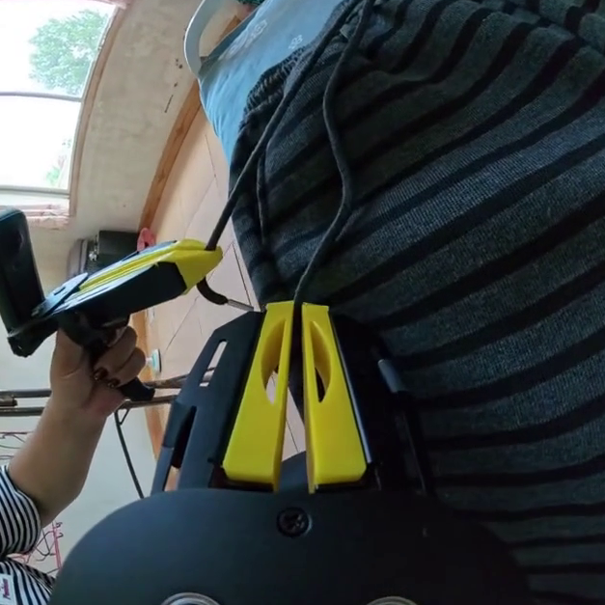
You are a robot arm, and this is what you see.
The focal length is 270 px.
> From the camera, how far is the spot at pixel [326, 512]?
0.04 m
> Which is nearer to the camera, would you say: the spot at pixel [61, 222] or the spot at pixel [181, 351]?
the spot at pixel [181, 351]
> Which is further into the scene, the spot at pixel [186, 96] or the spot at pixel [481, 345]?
the spot at pixel [186, 96]
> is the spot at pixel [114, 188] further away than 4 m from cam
no
